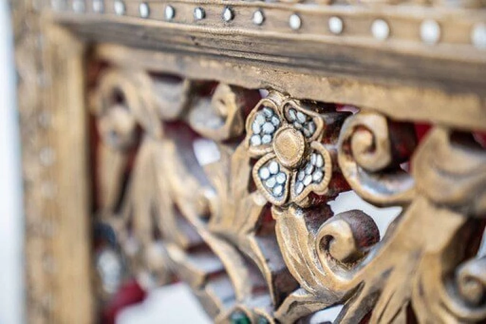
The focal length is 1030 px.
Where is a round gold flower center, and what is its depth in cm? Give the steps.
Location: (289, 146)
Opposite edges: (286, 126), (292, 166)
Size in the image = √((292 − 286)² + (166 − 126)²) = 40 px
Actual size ≈ 1.7 cm
Depth = focal length × actual size ÷ size in the image = 1030 × 1.7 ÷ 40 = 43.8 cm
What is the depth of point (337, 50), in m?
0.383
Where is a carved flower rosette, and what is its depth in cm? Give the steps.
Location: (287, 150)
Opposite edges: (272, 93), (301, 204)
Size in the image = √((301 − 272)² + (204 − 93)²) = 115 px
Actual size ≈ 4.8 cm
Depth = focal length × actual size ÷ size in the image = 1030 × 4.8 ÷ 115 = 43.0 cm
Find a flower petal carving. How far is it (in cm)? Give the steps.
Location: (263, 126)
Opposite edges: (254, 155), (271, 97)
Size in the image = √((271 − 254)² + (155 − 97)²) = 60 px
Actual size ≈ 2.6 cm
Depth = focal length × actual size ÷ size in the image = 1030 × 2.6 ÷ 60 = 44.6 cm
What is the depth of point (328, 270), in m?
0.420
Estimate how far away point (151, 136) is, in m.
0.539
